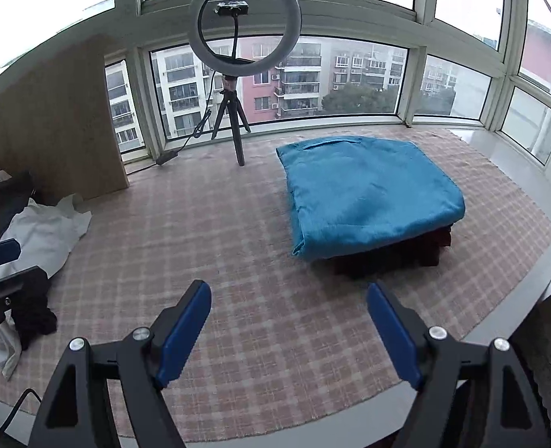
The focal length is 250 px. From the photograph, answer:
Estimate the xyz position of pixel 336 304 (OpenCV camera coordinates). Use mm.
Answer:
(85, 114, 330)

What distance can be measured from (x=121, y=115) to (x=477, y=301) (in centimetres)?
99.5

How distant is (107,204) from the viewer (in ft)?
1.610

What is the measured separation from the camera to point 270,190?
0.512 metres

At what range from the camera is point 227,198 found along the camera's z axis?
493 millimetres

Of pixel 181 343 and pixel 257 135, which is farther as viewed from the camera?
pixel 257 135

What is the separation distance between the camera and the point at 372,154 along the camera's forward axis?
43.4 centimetres

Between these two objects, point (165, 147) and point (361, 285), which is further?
point (165, 147)

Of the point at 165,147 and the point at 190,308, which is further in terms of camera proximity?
the point at 165,147

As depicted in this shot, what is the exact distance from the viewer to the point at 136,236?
16.38 inches

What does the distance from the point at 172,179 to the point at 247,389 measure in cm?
47.1

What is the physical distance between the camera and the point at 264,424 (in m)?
0.220

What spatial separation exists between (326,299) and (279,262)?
0.095m

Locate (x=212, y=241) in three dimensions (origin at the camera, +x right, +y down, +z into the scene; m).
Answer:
(-0.107, 0.031, 0.411)

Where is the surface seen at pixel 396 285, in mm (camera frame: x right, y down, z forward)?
(185, 96, 343)

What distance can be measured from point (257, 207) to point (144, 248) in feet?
0.743

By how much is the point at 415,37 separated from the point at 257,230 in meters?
0.791

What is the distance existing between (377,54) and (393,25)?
0.482 ft

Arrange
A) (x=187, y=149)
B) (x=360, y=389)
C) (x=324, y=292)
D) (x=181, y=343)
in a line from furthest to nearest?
(x=187, y=149), (x=324, y=292), (x=360, y=389), (x=181, y=343)

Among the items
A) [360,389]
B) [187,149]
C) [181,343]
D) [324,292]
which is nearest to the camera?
[181,343]

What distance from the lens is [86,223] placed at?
443 mm

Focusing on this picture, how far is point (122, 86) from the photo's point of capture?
55.1 centimetres

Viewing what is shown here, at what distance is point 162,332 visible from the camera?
0.076 meters
